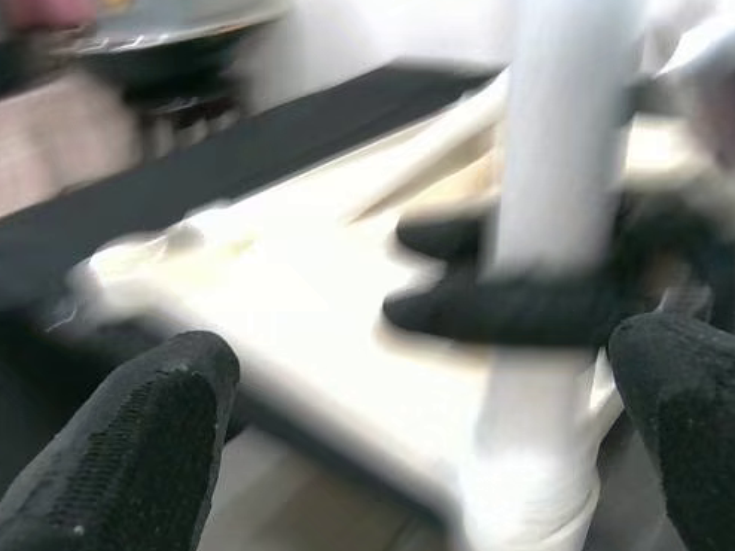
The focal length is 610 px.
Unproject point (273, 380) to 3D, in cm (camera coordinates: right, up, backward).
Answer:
(-5.9, -6.6, -38.8)

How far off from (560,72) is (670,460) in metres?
0.113

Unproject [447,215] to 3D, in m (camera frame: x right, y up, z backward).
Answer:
(0.030, 0.022, -0.224)

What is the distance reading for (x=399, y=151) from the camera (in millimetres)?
591

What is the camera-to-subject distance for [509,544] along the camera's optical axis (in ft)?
0.859

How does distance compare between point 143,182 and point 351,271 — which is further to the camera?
point 143,182

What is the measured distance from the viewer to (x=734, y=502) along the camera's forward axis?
68 millimetres

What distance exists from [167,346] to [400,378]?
0.268 metres

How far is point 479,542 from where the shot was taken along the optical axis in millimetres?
271

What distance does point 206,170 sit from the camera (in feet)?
2.604

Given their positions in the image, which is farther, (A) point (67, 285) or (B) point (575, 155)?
(A) point (67, 285)

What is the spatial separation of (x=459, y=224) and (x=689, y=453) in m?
0.148

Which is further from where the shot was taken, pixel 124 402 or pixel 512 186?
pixel 512 186

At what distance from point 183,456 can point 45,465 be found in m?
0.016

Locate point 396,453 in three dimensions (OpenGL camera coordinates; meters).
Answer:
(0.016, -0.094, -0.321)

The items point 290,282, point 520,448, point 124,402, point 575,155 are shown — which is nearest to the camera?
point 124,402

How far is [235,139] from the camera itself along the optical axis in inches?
33.61

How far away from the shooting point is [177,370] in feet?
0.267

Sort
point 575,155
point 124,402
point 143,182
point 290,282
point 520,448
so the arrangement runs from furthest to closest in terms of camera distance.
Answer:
point 143,182 → point 290,282 → point 520,448 → point 575,155 → point 124,402

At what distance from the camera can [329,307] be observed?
423 mm

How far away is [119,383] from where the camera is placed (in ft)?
0.254

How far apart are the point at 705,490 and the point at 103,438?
71 millimetres
